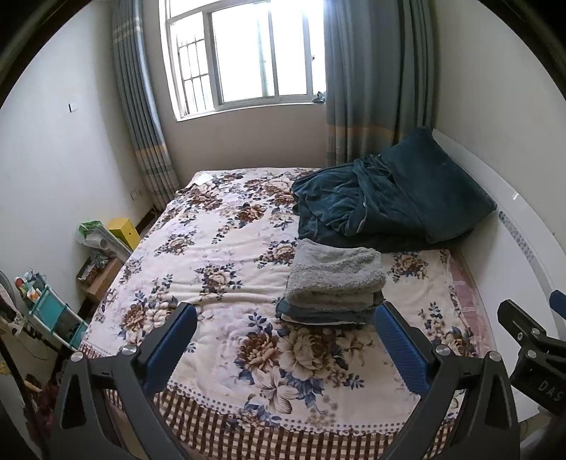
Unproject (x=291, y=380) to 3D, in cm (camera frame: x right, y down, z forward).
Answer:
(2.5, 41.2, 55.0)

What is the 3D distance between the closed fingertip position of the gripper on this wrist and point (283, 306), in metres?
0.50

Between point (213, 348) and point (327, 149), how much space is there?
1.51 metres

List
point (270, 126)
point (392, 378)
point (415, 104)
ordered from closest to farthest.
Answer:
1. point (392, 378)
2. point (415, 104)
3. point (270, 126)

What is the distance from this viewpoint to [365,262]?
2.007ft

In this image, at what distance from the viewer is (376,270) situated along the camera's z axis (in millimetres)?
558

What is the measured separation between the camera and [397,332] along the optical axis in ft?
0.30

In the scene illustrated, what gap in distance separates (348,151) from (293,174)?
0.48 metres

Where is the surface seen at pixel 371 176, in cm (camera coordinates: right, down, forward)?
(46.2, -34.2, 103.1)

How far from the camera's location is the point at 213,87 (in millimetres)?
1444

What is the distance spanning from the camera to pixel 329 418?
1.464ft

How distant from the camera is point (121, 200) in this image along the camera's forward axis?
1660 mm

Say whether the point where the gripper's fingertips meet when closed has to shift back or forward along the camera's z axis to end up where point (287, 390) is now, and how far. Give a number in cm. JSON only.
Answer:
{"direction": "forward", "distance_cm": 39.5}

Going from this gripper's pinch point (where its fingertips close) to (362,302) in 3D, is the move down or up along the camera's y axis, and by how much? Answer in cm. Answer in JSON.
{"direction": "down", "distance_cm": 13.1}

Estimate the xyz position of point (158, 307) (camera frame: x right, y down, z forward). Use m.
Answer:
(-0.513, 0.272, 0.755)

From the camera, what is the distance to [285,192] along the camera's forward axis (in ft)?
4.28

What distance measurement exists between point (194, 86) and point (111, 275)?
180.6 cm

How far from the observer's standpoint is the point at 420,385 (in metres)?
0.07

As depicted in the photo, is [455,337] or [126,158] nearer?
[455,337]

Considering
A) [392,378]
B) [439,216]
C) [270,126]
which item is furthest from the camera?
[270,126]

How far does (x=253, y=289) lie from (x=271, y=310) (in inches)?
4.50

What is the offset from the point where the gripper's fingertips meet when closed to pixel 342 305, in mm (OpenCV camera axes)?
(165, 145, 439)

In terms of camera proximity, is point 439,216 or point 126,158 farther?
point 126,158

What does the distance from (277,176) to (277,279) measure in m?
0.87

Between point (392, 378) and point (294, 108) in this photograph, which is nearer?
point (392, 378)

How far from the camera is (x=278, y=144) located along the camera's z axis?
1636 mm

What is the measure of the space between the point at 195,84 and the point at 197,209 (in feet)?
4.33
